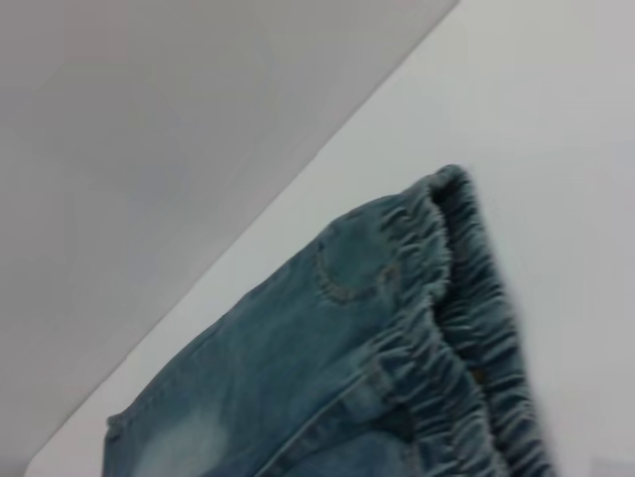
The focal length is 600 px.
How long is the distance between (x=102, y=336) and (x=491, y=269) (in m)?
0.541

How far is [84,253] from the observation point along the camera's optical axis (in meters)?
0.601

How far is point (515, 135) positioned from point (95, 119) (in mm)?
331

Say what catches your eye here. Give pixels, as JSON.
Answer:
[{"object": "waist band", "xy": [466, 348]}]

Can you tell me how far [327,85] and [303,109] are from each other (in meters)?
0.030

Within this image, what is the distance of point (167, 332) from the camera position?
2.170 ft

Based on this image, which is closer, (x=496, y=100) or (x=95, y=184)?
(x=496, y=100)

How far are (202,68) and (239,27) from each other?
1.75 inches

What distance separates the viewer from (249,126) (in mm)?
507

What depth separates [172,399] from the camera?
0.555 metres

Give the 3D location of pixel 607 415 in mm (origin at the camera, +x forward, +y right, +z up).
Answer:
(227, 106, -66)

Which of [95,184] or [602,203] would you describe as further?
[95,184]

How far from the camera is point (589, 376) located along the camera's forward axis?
0.239 m

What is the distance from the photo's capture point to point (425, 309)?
28.3 centimetres

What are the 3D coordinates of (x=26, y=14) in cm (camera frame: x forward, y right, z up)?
(41.9, -20.6, 15.5)

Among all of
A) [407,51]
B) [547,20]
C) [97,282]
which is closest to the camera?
[547,20]

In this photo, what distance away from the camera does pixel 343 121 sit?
1.668 feet

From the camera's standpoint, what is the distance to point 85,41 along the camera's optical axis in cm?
43.8
